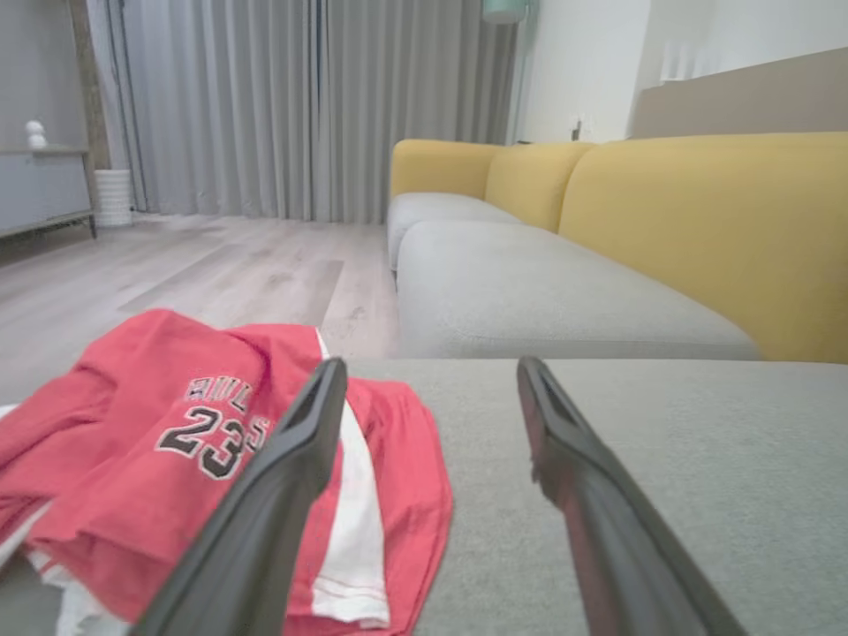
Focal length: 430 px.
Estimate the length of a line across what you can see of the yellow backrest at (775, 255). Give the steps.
Real span ≈ 39.8 cm
Opposite edges: (763, 351), (791, 134)
Span in the image = √((791 - 763)² + (351 - 134)²) = 219 px
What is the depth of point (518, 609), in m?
0.197
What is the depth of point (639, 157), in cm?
118.7
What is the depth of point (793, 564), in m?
0.224
